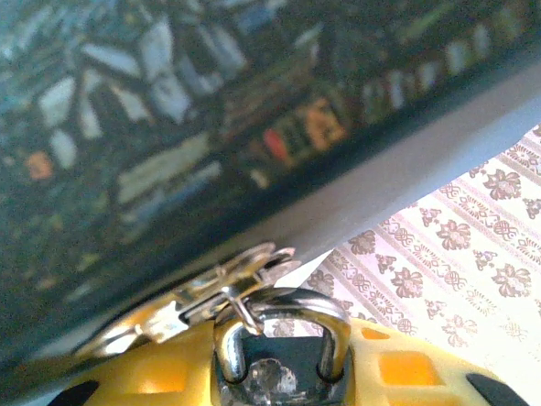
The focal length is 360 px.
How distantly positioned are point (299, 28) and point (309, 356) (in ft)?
0.21

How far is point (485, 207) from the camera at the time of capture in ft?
2.39

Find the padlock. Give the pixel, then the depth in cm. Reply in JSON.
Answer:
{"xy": [276, 379], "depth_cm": 7.3}

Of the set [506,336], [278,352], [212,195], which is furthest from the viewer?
[506,336]

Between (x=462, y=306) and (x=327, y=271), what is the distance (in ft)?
0.95

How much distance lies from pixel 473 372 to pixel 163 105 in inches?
2.70

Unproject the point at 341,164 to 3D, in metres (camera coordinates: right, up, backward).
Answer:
(0.010, 0.005, -0.050)

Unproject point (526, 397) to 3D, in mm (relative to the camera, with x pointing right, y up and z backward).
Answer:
(458, -347, -622)

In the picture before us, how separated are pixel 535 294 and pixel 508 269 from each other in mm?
59

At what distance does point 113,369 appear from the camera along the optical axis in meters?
0.07

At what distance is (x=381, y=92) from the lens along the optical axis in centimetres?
4.8

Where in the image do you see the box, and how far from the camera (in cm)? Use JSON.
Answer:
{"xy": [162, 104], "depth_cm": 5.0}

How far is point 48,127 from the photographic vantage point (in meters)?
0.05

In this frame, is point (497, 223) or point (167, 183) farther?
point (497, 223)

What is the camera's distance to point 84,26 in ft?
0.17

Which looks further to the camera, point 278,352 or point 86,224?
point 278,352

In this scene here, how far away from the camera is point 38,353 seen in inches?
2.01

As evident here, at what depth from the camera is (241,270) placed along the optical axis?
5.8 centimetres

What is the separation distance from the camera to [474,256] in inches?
28.11
